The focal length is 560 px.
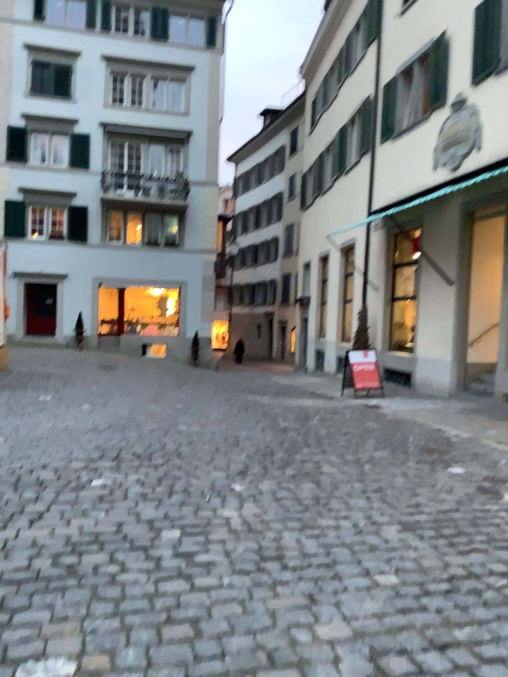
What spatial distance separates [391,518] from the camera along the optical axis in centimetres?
404

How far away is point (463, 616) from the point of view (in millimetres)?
2631

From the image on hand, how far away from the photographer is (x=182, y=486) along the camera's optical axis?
4.48 metres

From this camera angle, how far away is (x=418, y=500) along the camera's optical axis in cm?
453

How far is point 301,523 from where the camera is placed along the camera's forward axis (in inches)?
150

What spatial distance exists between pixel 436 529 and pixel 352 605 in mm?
1411

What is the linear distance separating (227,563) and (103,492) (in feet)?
4.90

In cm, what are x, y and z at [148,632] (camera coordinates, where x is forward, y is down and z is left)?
(235, 126, 44)

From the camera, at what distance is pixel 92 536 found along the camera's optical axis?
3334 millimetres

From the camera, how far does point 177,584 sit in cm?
279

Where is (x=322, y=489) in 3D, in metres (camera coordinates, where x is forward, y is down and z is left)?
(4.72, 1.33, -0.59)

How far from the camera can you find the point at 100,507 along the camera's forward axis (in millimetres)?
3848

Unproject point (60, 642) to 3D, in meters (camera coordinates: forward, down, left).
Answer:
(2.23, 1.24, 0.77)

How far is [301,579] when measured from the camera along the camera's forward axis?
2.93 metres
